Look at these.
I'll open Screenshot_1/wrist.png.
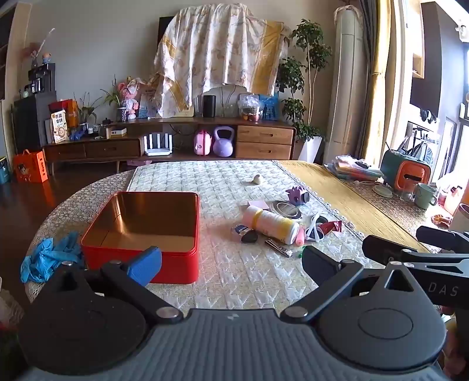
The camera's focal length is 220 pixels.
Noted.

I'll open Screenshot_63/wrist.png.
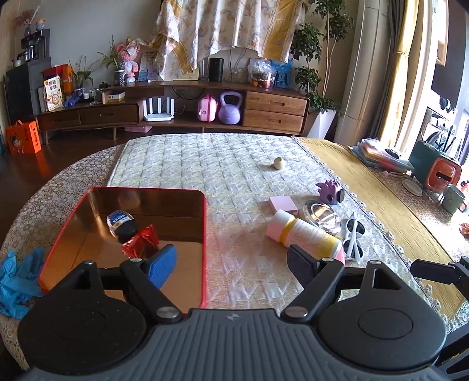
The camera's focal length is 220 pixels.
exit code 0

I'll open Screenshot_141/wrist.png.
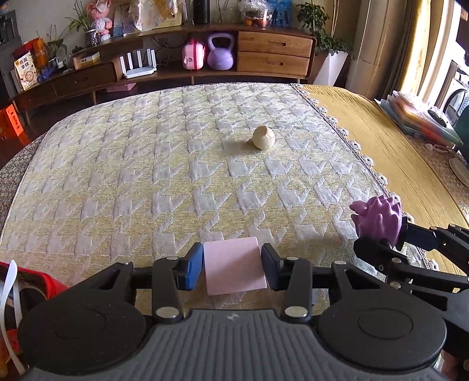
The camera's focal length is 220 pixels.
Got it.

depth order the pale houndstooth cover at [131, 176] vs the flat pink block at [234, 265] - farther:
pale houndstooth cover
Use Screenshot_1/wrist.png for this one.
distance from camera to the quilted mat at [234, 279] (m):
0.3
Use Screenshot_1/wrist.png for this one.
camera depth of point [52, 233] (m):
0.4
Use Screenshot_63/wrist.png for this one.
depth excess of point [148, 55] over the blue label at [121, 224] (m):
1.3
